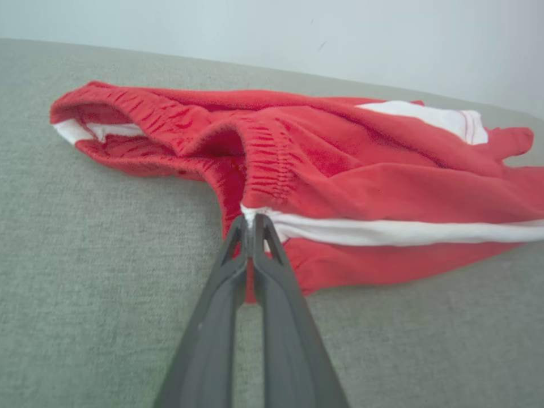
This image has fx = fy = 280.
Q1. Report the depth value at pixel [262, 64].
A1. Around 538 mm.

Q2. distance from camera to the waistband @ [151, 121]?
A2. Around 150 mm.

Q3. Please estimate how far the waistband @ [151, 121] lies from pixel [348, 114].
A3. Around 121 mm.

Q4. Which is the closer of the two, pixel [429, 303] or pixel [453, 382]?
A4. Pixel [453, 382].

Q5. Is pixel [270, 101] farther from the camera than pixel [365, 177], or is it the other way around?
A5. Pixel [270, 101].

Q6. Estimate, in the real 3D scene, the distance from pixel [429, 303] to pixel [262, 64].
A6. Around 509 mm.

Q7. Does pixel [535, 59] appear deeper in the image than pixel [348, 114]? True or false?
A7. True.

